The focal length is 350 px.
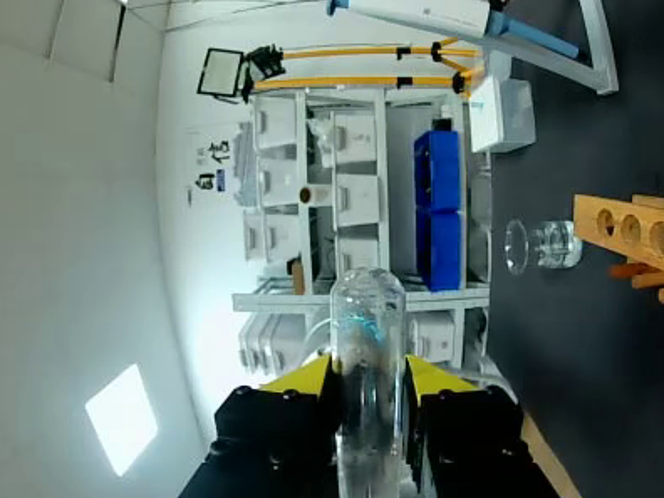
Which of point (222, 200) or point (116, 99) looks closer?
point (116, 99)

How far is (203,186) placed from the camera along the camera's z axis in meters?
2.442

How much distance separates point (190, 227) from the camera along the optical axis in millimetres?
2505

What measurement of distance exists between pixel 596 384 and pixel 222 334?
104.22 inches

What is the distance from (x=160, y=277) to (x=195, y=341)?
58.1 cm

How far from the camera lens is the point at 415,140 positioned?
2136 millimetres

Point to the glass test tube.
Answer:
(368,326)

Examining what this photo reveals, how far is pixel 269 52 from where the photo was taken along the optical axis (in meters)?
1.738

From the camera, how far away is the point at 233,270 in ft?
8.271

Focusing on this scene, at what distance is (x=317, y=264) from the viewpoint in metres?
2.229

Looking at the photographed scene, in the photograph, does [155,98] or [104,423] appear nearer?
[104,423]

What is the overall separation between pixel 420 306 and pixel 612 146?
166.7 cm

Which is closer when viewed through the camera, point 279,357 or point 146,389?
point 279,357

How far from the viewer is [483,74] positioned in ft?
1.779

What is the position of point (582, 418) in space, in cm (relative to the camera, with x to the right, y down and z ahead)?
(29.7, 21.5, 31.5)

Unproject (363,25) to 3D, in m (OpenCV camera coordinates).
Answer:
(0.180, -1.543, 2.102)

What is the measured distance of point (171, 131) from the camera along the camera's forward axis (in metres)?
2.398

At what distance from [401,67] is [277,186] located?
3.785ft
